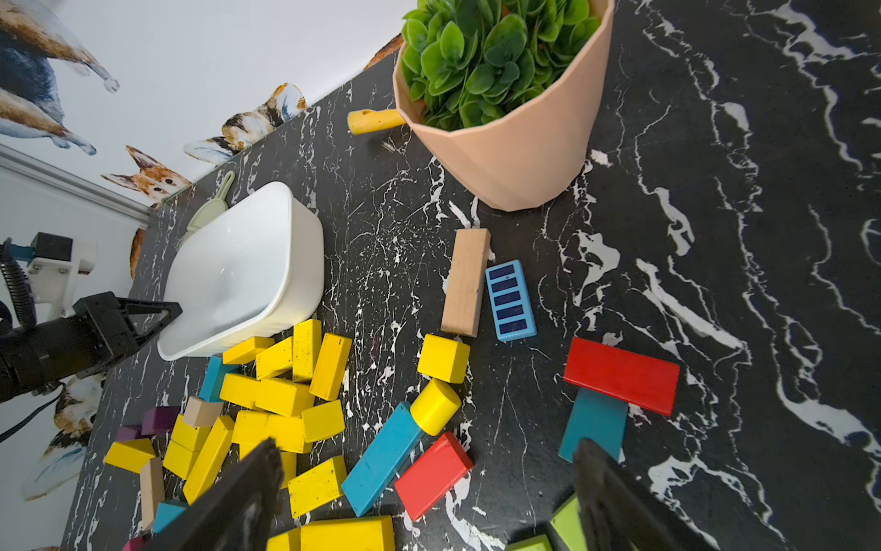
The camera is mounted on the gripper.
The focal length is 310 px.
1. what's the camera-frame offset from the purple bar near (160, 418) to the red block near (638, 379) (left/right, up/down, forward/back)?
Right: 19.8 inches / up: 4.8 inches / back: 9.3 inches.
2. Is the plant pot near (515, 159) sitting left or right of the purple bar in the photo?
Right.
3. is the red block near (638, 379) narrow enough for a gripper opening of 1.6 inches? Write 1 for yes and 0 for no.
1
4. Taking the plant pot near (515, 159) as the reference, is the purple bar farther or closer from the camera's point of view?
Farther.
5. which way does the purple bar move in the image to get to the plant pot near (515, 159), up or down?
Up.
